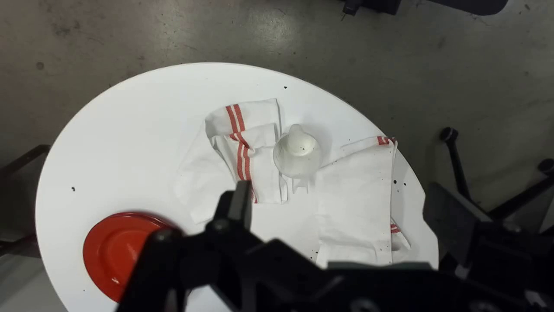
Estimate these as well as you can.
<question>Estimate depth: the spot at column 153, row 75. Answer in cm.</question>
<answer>58.5</answer>
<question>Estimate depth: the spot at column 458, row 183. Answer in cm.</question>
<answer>120.7</answer>
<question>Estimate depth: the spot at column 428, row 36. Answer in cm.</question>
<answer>116.5</answer>
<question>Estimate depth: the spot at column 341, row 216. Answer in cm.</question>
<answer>61.6</answer>
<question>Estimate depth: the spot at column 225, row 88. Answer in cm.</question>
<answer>57.9</answer>
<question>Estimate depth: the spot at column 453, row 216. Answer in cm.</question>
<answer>13.6</answer>
